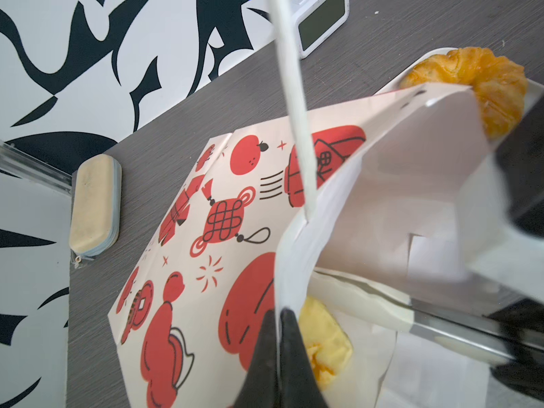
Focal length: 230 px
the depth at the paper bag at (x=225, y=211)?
about 23.1 centimeters
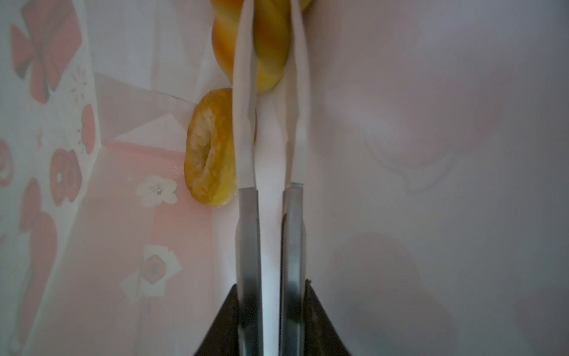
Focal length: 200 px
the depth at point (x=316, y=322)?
about 6.6 centimeters
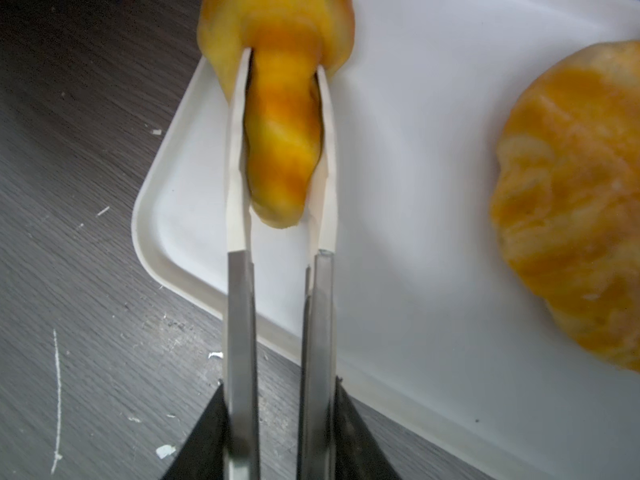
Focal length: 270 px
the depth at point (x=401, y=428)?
about 14.8 centimeters
